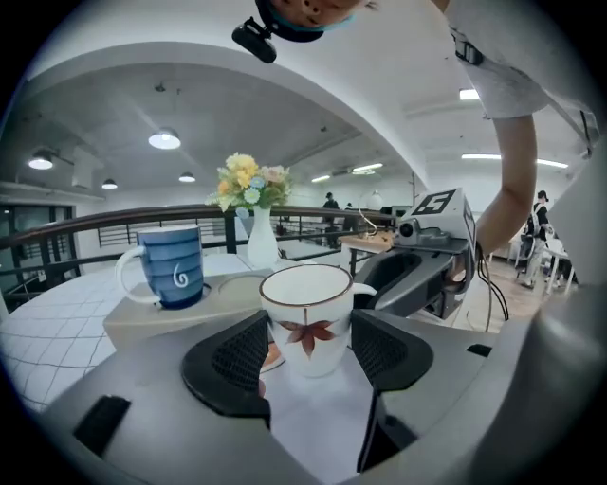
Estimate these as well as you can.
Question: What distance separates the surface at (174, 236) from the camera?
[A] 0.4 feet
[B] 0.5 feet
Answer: [A]

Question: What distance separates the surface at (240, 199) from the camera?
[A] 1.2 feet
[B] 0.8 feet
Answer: [A]

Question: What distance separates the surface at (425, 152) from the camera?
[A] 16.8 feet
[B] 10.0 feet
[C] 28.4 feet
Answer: [B]

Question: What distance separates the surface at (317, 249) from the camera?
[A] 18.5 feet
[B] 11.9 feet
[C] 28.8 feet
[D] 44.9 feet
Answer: [B]

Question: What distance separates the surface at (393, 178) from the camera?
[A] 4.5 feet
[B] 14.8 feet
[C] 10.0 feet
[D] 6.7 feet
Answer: [B]

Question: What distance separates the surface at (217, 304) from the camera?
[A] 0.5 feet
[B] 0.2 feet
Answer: [A]

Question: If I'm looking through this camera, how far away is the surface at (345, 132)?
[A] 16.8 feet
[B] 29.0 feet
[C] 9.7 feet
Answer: [C]

